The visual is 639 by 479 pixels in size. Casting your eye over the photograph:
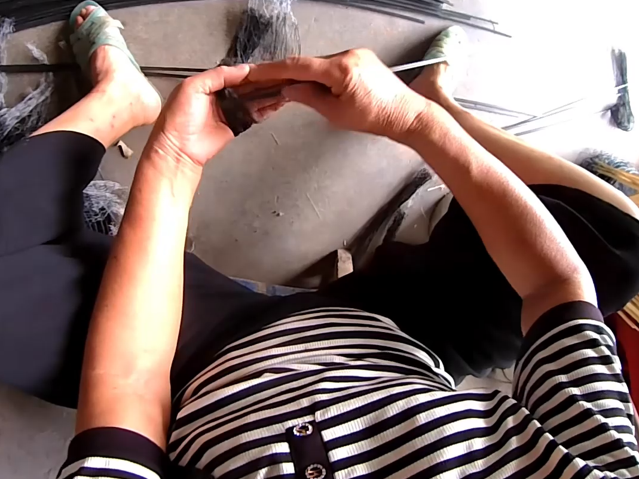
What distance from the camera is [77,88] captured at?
17.49 inches

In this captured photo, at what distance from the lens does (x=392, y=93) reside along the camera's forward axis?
11.54 inches

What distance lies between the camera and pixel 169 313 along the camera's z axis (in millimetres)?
297

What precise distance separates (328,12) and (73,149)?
43.2 centimetres

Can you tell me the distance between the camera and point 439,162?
0.993 feet

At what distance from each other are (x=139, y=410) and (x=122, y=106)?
0.373m

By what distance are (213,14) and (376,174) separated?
1.285ft

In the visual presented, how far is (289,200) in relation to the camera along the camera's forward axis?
641mm

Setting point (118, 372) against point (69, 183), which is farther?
point (69, 183)

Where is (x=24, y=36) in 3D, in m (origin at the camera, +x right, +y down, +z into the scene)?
(-0.470, -0.335, 0.389)

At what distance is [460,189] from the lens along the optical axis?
309mm

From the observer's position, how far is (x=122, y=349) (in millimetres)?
254

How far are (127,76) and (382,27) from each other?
0.414 metres

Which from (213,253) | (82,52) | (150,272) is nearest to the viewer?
(150,272)

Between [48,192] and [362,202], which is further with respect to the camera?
[362,202]

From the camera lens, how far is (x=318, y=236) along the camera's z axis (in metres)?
0.684

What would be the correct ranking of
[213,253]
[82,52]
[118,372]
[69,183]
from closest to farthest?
[118,372], [69,183], [82,52], [213,253]

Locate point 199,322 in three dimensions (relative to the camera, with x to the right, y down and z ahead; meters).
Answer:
(-0.123, 0.089, 0.367)

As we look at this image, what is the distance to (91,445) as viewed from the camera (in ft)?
0.614

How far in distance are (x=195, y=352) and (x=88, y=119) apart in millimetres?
305

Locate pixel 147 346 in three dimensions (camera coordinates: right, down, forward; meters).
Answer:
(-0.138, 0.091, 0.271)

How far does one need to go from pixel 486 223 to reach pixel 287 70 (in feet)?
0.715

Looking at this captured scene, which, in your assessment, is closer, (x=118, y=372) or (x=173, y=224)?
(x=118, y=372)
